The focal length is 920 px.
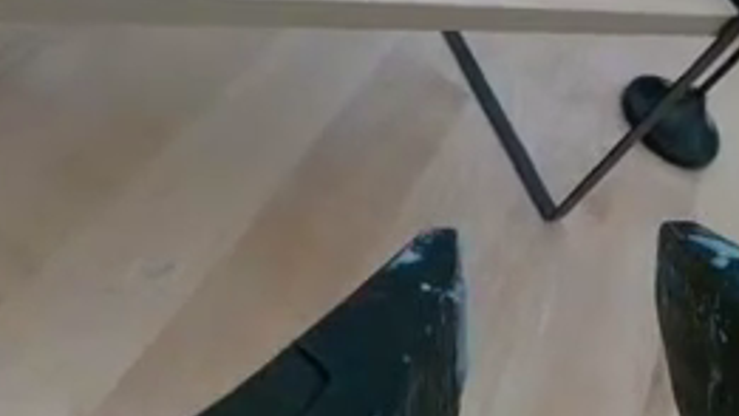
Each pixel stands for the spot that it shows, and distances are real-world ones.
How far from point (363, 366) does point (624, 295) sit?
0.396 metres

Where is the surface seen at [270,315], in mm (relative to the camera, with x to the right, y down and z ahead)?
(-36, 40, 362)

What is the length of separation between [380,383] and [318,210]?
13.04 inches

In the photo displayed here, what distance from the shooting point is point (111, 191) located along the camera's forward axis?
0.365m

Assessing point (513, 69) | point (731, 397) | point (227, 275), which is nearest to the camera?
point (731, 397)

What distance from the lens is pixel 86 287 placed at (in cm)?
34.0

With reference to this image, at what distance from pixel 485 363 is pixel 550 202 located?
0.106 metres

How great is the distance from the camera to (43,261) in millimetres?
338

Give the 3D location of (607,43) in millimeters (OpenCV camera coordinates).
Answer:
(154, -106, 574)

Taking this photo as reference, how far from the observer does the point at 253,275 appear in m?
0.370

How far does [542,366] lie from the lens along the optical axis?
1.319ft

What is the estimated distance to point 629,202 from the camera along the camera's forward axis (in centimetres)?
49.1

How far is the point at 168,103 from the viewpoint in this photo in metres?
0.401

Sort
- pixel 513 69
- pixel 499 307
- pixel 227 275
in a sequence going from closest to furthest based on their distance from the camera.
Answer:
pixel 227 275 → pixel 499 307 → pixel 513 69

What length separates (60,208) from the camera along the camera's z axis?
0.353 m

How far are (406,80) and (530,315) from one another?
0.138m

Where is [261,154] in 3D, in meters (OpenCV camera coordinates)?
(-0.046, -0.024, 0.406)

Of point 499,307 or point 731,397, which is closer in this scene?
point 731,397

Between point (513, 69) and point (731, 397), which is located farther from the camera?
point (513, 69)

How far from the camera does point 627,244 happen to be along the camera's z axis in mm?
470

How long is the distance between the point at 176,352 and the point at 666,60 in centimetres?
39.7

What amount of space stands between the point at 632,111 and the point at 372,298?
0.478 metres

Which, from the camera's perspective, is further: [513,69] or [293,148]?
[513,69]
